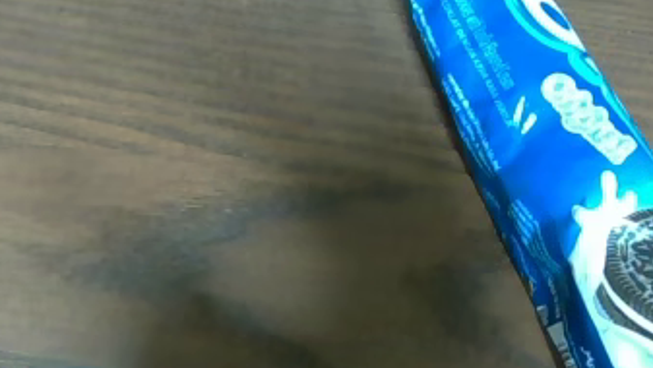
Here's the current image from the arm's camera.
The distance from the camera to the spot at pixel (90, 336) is 0.186 m.
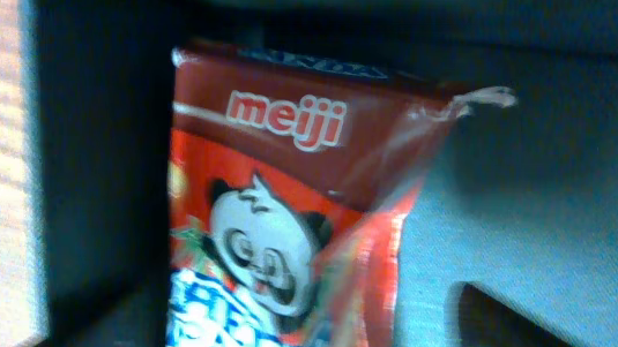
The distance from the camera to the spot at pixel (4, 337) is 0.190 m.
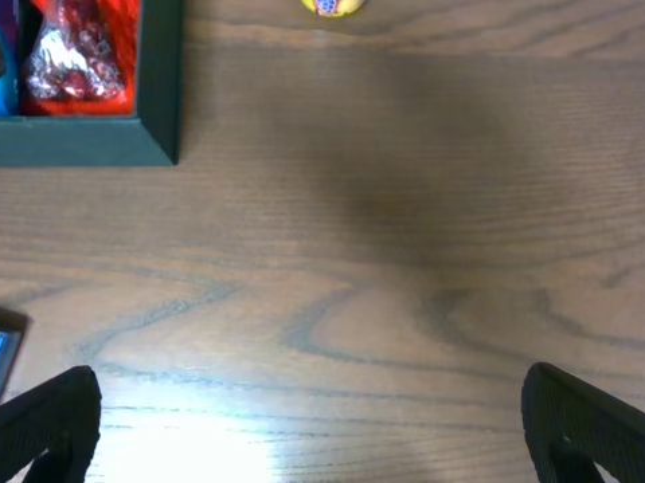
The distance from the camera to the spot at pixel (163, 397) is 0.279 m.
